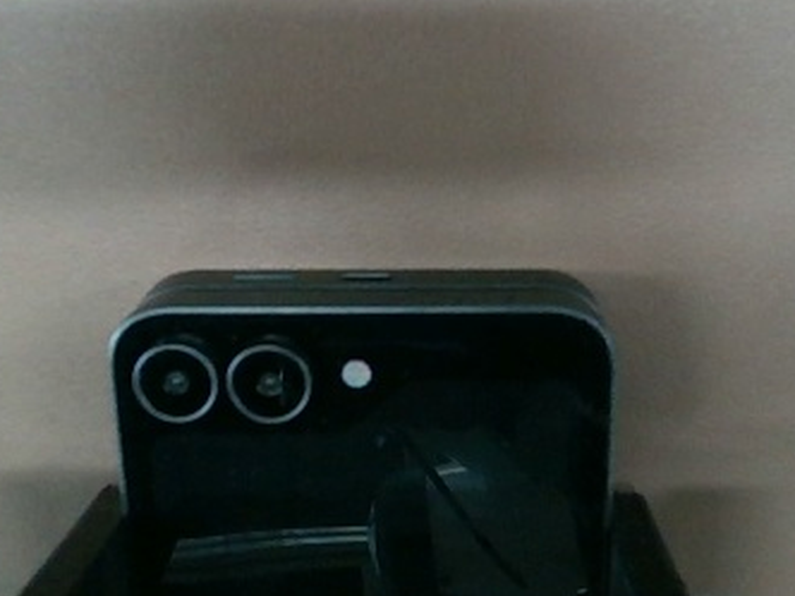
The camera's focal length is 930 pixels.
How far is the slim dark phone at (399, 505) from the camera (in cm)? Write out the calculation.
True size ≈ 6.9 cm
Opposite edges: (128, 505), (607, 505)
Size in the image = 607 − 128 = 479 px
Depth = focal length × true size / size in the image = 930 × 6.9 / 479 = 13.4 cm
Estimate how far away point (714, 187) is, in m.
0.135
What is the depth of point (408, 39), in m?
0.131
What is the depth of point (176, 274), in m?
0.139
